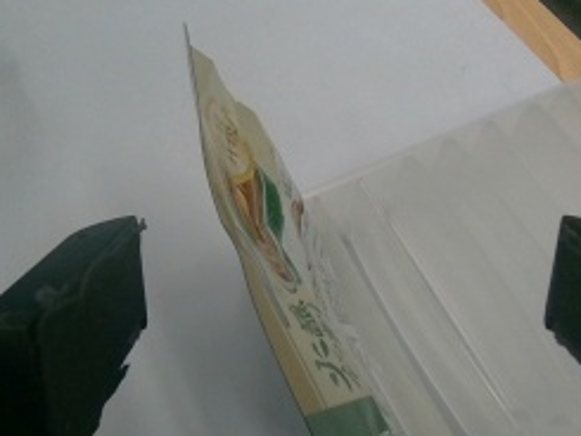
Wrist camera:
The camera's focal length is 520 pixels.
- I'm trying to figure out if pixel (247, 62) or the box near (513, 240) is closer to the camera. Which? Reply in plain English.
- The box near (513, 240) is closest.
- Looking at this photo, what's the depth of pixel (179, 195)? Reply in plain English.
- That's 11.9 inches.
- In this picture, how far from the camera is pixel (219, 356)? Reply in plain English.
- The camera is 10.3 inches from pixel (219, 356).
